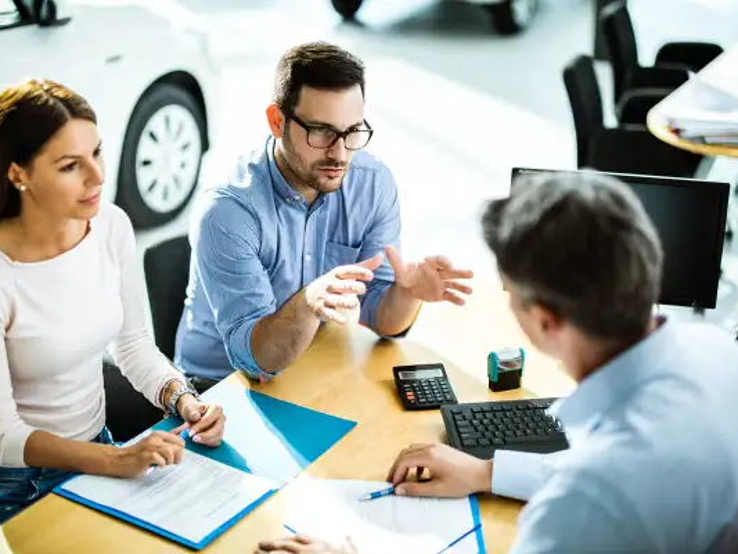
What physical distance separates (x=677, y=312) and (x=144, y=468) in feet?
8.69

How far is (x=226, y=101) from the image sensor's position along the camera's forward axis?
241 inches

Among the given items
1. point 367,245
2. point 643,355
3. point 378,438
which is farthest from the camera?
point 367,245

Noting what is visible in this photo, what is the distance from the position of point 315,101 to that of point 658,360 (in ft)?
3.88

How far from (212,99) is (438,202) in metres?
1.29

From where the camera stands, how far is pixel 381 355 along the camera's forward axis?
7.20 ft

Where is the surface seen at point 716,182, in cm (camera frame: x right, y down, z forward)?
(84, -23, 220)

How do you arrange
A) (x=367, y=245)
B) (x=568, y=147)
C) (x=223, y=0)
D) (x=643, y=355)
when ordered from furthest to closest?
(x=223, y=0) > (x=568, y=147) > (x=367, y=245) > (x=643, y=355)

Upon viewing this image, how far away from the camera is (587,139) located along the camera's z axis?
4.01 metres

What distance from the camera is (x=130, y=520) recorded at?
1.62 m

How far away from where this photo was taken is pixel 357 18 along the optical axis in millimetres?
8414

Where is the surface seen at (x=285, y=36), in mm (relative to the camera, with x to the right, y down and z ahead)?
(-712, -2058, 7777)

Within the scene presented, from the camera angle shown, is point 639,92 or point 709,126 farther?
point 639,92

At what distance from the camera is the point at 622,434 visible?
4.03ft

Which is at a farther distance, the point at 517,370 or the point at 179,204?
the point at 179,204

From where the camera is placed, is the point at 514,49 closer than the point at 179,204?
No

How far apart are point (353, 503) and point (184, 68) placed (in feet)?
10.3

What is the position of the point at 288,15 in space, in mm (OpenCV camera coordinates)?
(-747, -2428, 8445)

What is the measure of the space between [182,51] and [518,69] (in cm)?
337

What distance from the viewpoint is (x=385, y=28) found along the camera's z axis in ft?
26.6

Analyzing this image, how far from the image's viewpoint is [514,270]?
1278mm

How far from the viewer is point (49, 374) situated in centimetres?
201

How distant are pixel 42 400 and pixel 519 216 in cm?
127
